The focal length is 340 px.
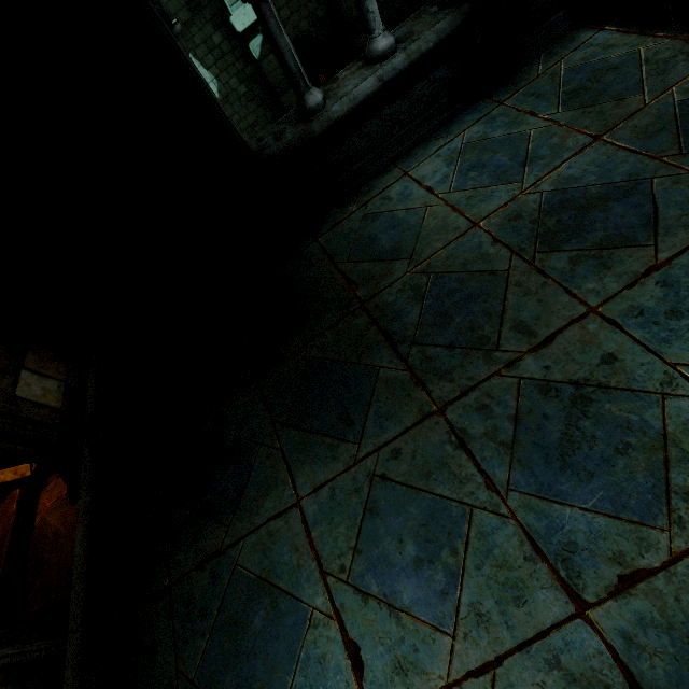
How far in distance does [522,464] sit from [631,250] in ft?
6.16

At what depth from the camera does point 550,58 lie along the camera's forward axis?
163 inches

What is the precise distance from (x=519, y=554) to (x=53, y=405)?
4.75 m

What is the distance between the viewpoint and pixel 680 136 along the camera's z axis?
2939 mm

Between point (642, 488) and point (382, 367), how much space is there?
73.7 inches

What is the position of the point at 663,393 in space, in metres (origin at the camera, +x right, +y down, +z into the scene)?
(2.00, 0.31, 2.15)

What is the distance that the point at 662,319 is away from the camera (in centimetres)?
235

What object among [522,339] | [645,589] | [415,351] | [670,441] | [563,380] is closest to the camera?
[645,589]

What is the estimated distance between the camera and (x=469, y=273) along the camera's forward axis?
3176mm

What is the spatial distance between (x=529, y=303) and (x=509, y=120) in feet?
8.29

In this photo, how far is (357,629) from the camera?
7.36 feet

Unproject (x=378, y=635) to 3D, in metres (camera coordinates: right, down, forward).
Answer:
(0.21, 1.84, 2.18)

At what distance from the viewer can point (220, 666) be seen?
8.15ft

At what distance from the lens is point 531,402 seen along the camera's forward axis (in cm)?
245

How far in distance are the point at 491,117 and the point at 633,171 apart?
180 cm

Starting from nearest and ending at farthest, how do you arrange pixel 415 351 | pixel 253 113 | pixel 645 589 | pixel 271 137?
pixel 645 589, pixel 415 351, pixel 271 137, pixel 253 113

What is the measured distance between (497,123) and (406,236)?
1790 mm

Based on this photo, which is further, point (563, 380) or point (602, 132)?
point (602, 132)

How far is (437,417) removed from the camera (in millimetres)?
2678

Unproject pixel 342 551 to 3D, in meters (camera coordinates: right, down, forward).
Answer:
(-0.01, 1.51, 2.50)

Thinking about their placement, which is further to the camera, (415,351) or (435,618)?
(415,351)

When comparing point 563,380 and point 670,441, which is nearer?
point 670,441

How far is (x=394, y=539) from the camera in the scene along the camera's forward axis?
2.40 meters
